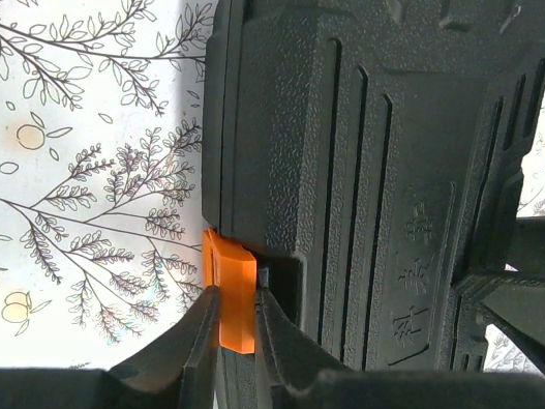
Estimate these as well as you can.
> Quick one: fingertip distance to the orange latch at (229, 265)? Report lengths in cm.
1.6cm
